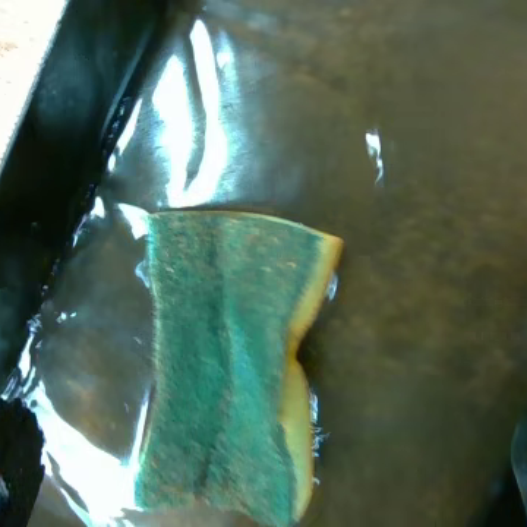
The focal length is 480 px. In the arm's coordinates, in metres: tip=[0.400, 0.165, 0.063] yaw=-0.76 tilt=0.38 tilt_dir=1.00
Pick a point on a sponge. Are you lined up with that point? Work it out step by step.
Sponge: at (242, 265)
Where the gripper would land: (285, 371)
Gap right in the picture ≈ -0.013 m
Gap up in the picture ≈ 0.030 m
Picture right, in the arm's axes = (cos(yaw), sin(yaw)) = (cos(-0.76), sin(-0.76)) = (0.725, -0.689)
Picture up, in the arm's axes = (-sin(yaw), cos(yaw)) = (0.689, 0.725)
Move = gap right · picture right + gap up · picture up = -0.013 · (0.725, -0.689) + 0.030 · (0.689, 0.725) = (0.011, 0.031) m
New position = tip + move = (0.400, 0.165) + (0.011, 0.031) = (0.411, 0.196) m
Distance to move = √(0.011² + 0.031²) = 0.033 m
Lined up (within 0.02 m)? 0.033 ≥ 0.02, so no
